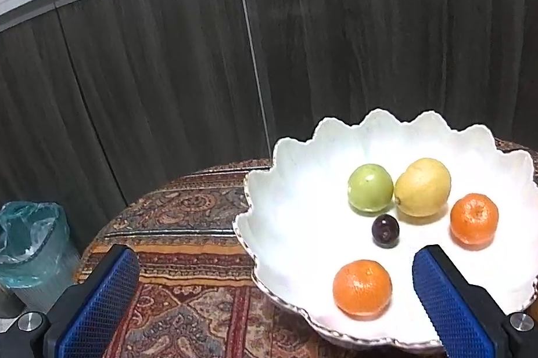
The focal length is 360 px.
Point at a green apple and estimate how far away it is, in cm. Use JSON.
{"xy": [369, 188], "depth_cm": 33.6}
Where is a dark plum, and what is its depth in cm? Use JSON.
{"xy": [385, 230], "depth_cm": 30.4}
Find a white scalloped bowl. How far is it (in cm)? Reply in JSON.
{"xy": [279, 236], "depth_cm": 31.8}
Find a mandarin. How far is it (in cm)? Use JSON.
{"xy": [473, 220], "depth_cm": 27.7}
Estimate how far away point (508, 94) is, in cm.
54.6
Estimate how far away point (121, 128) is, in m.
0.781
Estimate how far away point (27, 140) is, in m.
0.766
